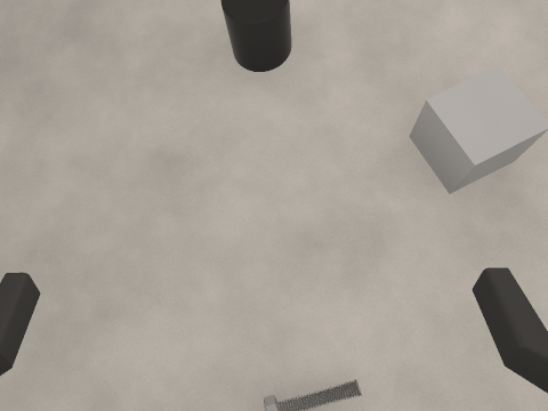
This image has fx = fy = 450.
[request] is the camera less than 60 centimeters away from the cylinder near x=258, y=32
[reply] yes
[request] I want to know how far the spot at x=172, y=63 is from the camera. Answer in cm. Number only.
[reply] 29.2
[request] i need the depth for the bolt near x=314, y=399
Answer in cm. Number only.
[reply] 21.6
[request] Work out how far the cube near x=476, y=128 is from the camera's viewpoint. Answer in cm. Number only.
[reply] 22.0
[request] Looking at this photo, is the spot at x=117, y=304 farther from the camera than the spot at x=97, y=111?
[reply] no
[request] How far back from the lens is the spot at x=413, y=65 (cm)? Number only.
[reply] 27.8
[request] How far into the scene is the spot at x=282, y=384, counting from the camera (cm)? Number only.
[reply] 22.7
